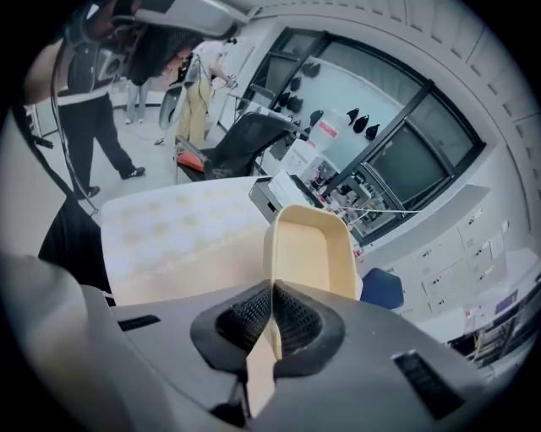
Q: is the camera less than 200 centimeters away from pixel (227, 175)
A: yep
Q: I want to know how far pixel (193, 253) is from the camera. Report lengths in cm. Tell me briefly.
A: About 26.1 centimeters from the camera.
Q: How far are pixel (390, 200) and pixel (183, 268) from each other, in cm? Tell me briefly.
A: It comes to 222.8 centimeters.
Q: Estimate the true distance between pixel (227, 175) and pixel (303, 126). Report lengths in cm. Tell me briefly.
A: 185.2 centimeters or so.
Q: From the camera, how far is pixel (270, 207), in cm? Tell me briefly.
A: 42.5 centimeters or so.
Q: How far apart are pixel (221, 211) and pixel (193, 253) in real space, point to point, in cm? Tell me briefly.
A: I get 14.8 centimeters.
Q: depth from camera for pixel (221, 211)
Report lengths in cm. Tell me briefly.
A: Somewhere near 36.6 centimeters.
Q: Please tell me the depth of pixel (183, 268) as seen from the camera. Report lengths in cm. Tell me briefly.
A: Depth: 23.3 centimeters.
